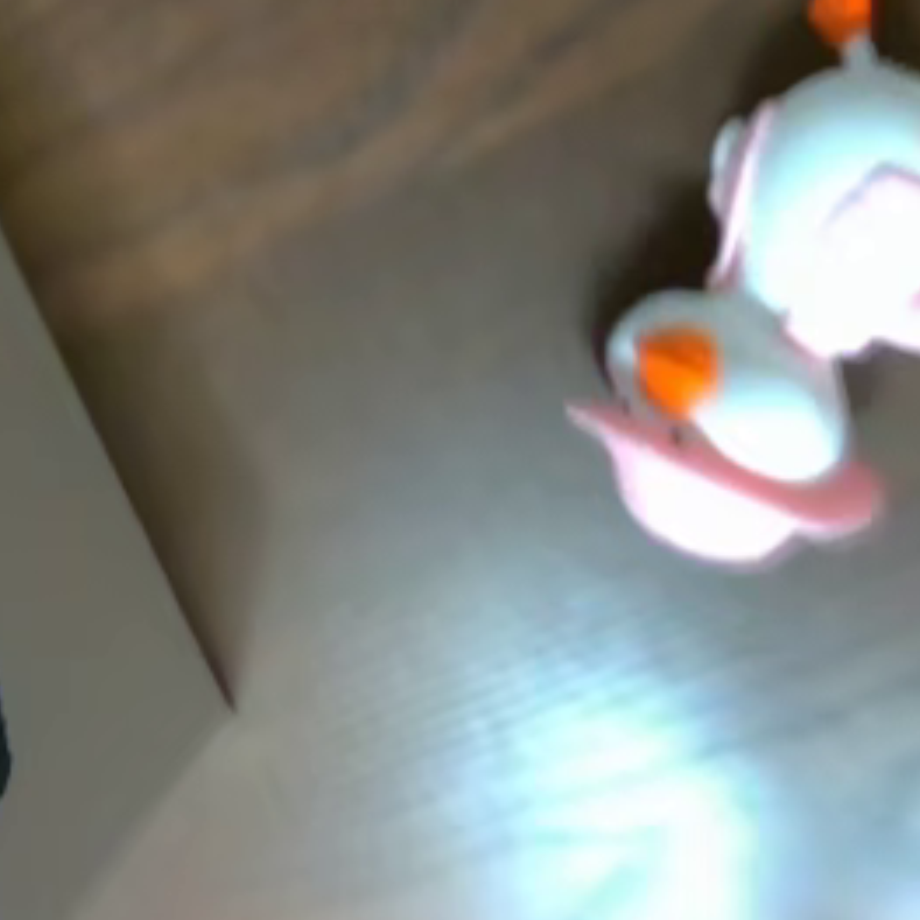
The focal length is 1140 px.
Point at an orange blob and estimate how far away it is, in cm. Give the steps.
Location: (680, 358)
Edge pixels: (678, 327), (678, 418)
Apparent size = 418 − 327 = 91 px
Physical size ≈ 1.8 cm
Distance = focal length × physical size / apparent size = 1140 × 1.8 / 91 = 22.5 cm
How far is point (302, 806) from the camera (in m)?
0.303
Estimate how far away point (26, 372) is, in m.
0.269
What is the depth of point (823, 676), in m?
0.277
